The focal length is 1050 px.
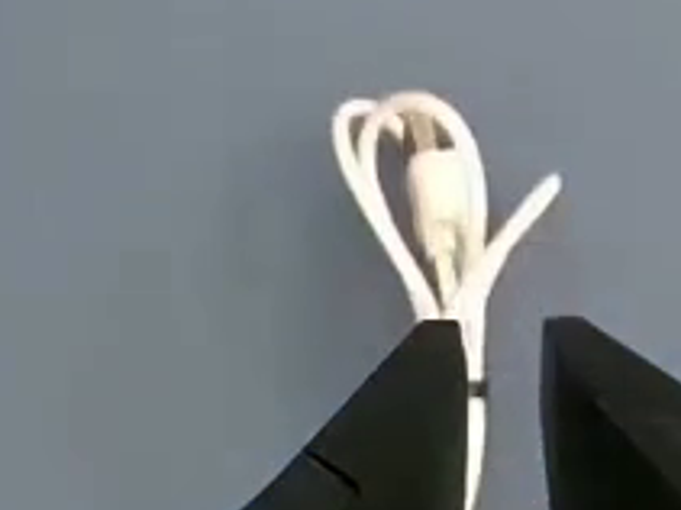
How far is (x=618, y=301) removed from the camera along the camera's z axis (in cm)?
22.0

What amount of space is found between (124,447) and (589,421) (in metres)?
0.15

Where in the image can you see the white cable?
(437,221)

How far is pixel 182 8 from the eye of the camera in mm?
239

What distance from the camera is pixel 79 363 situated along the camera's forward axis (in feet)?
0.74

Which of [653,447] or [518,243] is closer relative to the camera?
[653,447]

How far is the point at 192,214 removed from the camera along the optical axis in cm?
23.0

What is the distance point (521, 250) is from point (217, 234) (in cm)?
6.5

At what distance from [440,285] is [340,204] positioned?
0.109 ft

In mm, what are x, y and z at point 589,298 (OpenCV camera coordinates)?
(53, 9, 221)

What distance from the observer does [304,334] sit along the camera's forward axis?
224 mm

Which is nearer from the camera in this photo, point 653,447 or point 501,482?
point 653,447

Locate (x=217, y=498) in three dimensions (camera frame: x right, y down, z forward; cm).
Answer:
(-2.4, 4.9, 21.9)

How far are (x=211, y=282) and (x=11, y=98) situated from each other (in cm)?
6.2

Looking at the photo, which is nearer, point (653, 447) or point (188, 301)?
point (653, 447)

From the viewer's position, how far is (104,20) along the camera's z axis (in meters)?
0.24

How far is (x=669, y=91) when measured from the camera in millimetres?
228

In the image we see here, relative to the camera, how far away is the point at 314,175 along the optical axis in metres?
0.23
